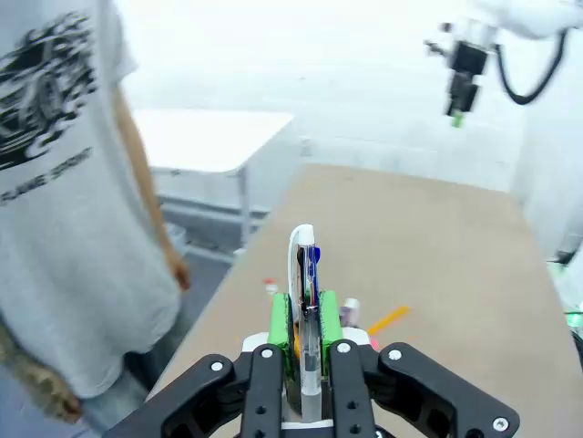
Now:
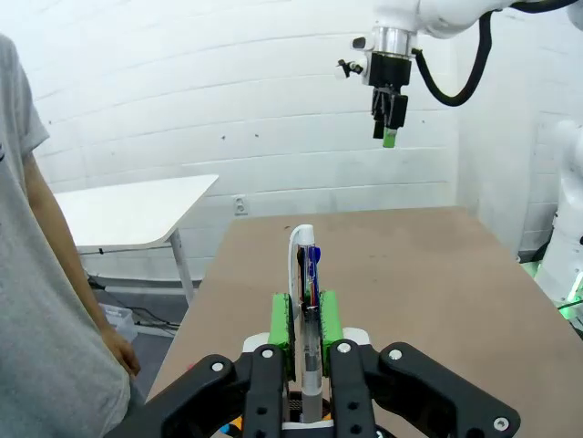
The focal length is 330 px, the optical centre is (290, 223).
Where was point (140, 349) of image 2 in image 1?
[188, 266]
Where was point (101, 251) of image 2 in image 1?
[174, 172]
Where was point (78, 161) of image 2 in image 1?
[153, 84]
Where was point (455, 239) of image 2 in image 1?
[495, 223]
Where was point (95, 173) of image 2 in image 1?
[168, 97]
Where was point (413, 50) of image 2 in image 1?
[492, 45]
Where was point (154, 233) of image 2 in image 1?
[228, 164]
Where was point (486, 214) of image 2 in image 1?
[537, 206]
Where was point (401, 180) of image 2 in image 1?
[463, 153]
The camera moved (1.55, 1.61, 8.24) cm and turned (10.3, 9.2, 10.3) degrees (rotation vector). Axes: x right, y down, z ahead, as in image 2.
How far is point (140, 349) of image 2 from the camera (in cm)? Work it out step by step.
Match in image 1: (188, 266)
Lens distortion: too large to triangulate
Depth ≈ 162.6 cm
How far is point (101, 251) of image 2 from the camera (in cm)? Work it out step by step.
Match in image 1: (174, 172)
Lens distortion: too large to triangulate
Depth ≈ 76.2 cm
